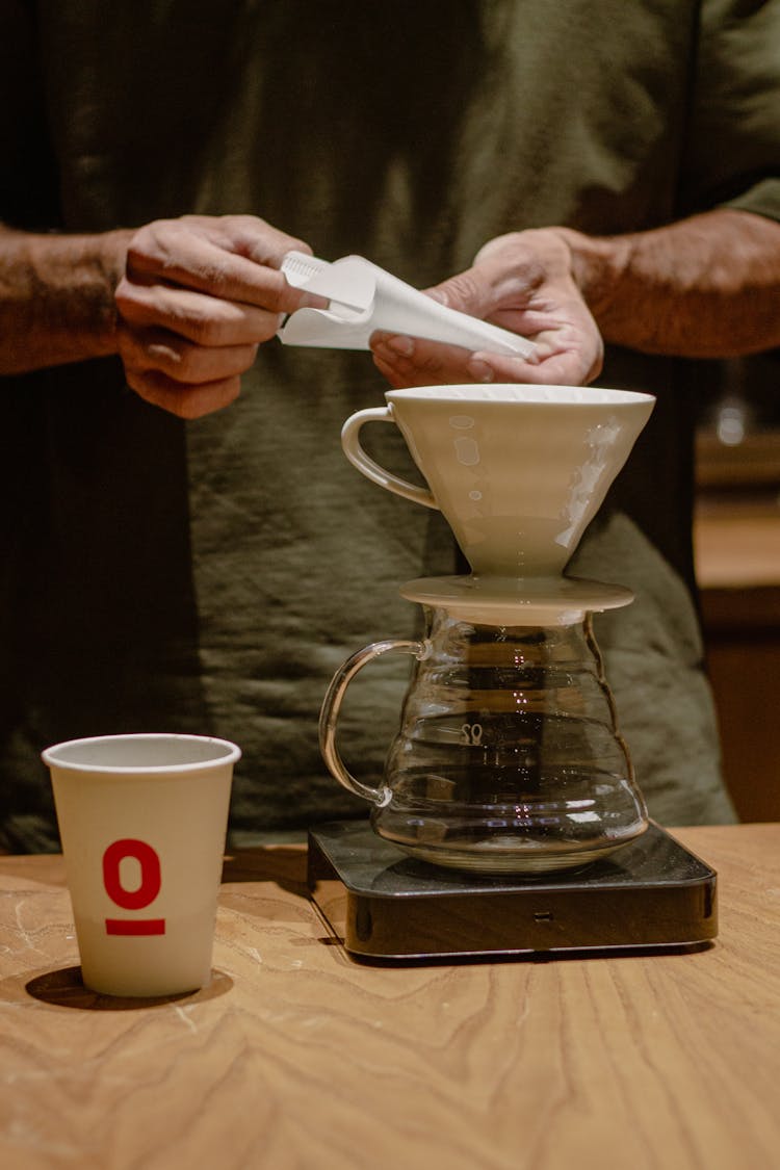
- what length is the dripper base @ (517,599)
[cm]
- 9.8 cm
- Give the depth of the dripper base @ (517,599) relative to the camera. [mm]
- 926 mm
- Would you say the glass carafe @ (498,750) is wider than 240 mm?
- nope
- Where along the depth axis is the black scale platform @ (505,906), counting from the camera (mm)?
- 935 mm
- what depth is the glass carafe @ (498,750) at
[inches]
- 37.4 in
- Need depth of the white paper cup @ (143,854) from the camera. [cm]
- 87.6 cm
